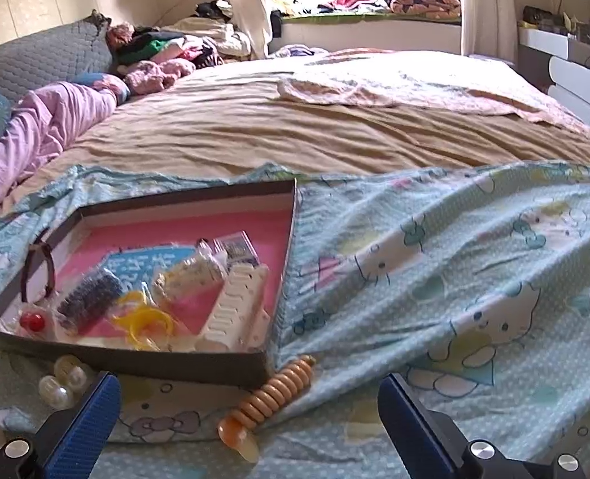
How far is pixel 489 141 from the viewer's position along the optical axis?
0.508m

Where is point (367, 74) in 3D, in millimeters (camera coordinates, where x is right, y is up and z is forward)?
(237, 521, 988)

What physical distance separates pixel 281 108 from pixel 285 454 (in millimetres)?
725

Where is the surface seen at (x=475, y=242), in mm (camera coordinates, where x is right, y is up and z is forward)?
(165, 2, 285)

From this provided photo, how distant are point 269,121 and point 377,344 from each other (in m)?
0.572

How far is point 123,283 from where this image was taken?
0.313 m

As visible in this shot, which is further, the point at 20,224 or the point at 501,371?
the point at 20,224

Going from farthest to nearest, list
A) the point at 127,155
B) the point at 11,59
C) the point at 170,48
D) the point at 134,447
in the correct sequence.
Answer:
the point at 170,48, the point at 11,59, the point at 127,155, the point at 134,447

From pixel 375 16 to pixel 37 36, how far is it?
2332mm

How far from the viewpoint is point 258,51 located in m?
2.251

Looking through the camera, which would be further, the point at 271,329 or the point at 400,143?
the point at 400,143

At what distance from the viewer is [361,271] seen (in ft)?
0.916

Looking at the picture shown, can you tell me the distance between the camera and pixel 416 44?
89.88 inches

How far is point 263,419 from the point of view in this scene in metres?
0.185

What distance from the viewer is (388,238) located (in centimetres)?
29.6

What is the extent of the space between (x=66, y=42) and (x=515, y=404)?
2323 mm

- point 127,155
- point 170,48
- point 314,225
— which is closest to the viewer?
point 314,225

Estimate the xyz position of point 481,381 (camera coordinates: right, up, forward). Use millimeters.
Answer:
(126, -87, 191)

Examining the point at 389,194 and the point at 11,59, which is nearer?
the point at 389,194

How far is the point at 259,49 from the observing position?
7.380 feet

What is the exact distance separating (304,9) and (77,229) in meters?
2.923

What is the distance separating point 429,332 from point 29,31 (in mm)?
2396

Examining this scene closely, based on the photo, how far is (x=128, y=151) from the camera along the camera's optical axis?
705 mm
